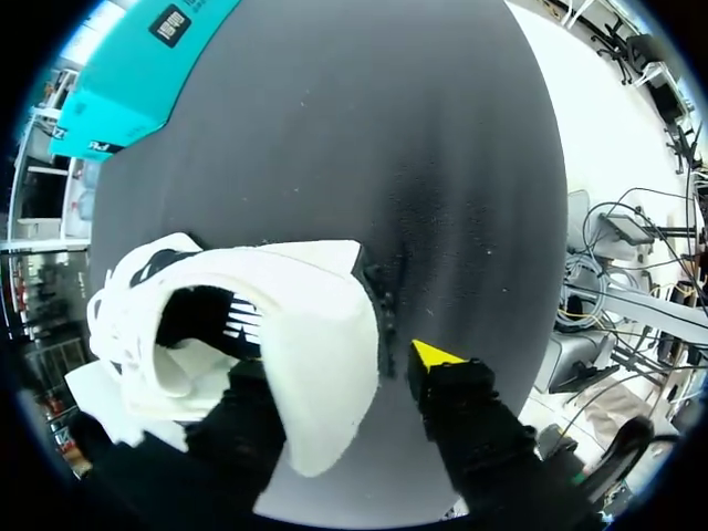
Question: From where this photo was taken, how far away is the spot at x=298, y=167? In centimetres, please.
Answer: 15.3 centimeters

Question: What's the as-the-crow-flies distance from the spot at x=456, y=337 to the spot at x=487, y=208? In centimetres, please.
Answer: 9.3 centimeters

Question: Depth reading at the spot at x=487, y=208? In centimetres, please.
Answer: 14.1 centimeters

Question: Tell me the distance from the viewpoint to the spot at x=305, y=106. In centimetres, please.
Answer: 14.9 centimeters

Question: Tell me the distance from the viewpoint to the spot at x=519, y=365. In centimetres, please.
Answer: 14.5 centimeters

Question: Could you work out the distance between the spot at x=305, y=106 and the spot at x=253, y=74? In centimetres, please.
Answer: 8.4 centimeters

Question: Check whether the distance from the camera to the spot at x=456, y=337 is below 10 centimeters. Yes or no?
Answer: no

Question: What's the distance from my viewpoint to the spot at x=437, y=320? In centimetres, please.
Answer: 14.9 centimeters

